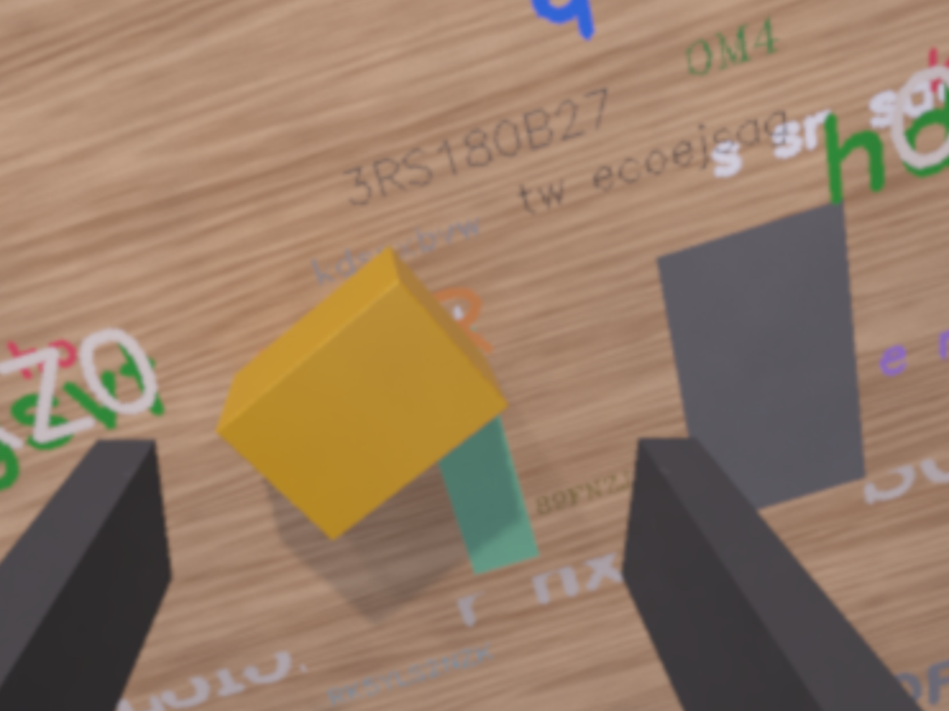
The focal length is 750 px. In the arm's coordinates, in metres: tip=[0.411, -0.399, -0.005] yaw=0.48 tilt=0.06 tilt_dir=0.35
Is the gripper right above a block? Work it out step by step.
Block: pixel (359, 397)
Where the gripper would land: (381, 380)
Gap right in the image: about -0.004 m
Gap up in the image: about -0.004 m
Image right, in the arm's axes = (cos(yaw), sin(yaw)) = (cos(0.48), sin(0.48)) = (0.887, 0.462)
Image up, in the arm's axes = (-sin(yaw), cos(yaw)) = (-0.462, 0.887)
Move = gap right * image right + gap up * image up = -0.004 * (0.887, 0.462) + (-0.004) * (-0.462, 0.887) = (-0.002, -0.005) m
Goal = tip + move = (0.411, -0.399) + (-0.002, -0.005) = (0.409, -0.404) m
Length of the move = sqrt((-0.002)^2 + (-0.005)^2) = 0.005 m
Lined up (within 0.02 m)? 0.005 < 0.02, so yes
